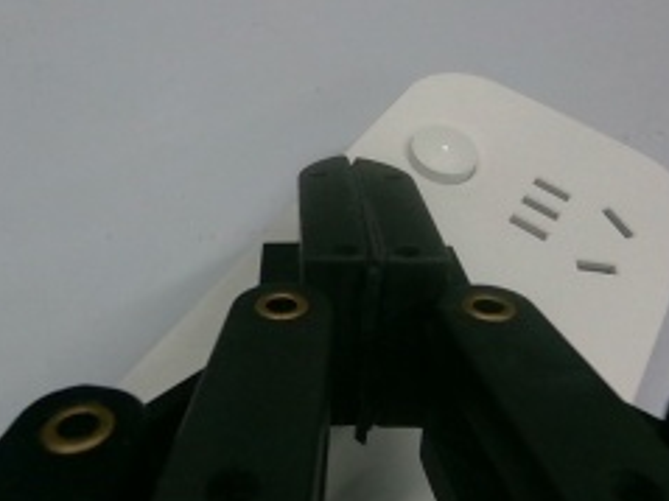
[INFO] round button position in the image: (x=443, y=152)
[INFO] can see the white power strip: yes
